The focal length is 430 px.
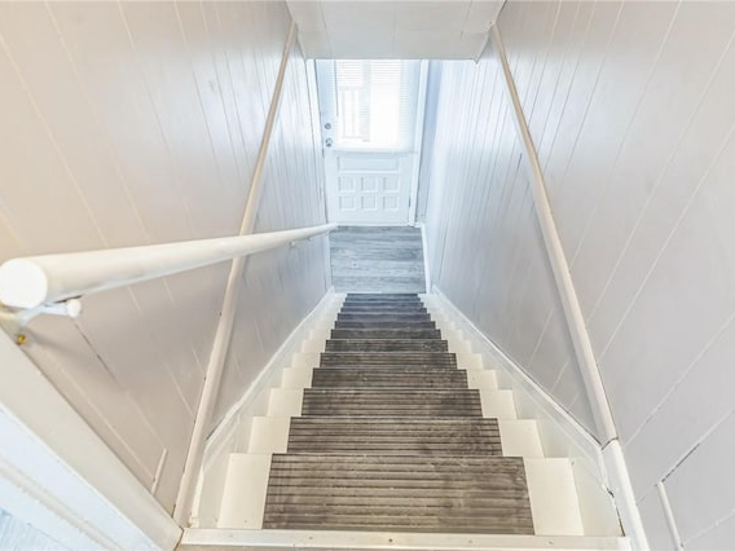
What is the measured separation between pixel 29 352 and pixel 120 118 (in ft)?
1.42

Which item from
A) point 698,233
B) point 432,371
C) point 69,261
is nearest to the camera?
point 69,261

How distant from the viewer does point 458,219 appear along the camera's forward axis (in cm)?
337

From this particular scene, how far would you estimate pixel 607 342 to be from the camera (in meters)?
1.02

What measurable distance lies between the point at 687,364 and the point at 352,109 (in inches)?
182

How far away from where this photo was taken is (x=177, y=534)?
93cm

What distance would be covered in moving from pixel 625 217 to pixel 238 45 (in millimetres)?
1307

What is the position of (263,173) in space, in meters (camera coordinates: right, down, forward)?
(-0.41, -0.41, 1.75)

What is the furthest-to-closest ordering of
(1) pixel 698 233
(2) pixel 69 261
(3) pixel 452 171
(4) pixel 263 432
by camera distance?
(3) pixel 452 171
(4) pixel 263 432
(1) pixel 698 233
(2) pixel 69 261

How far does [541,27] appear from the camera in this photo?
1562mm

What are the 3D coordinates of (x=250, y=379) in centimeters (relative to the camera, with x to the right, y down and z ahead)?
(-42, 37, 156)

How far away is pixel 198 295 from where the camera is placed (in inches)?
43.2

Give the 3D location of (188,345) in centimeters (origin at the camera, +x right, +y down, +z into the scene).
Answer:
(-43, 17, 105)

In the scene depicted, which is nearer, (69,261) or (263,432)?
(69,261)

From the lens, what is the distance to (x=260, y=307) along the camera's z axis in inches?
69.9

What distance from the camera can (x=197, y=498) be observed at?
1029 mm

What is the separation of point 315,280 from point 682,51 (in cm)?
304

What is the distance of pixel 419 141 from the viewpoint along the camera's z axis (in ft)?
17.0

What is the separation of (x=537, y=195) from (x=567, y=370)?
22.3 inches

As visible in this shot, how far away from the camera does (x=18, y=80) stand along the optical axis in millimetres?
552

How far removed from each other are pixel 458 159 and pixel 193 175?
2.59 meters

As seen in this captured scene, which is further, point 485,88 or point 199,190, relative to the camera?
point 485,88

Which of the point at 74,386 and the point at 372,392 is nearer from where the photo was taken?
the point at 74,386
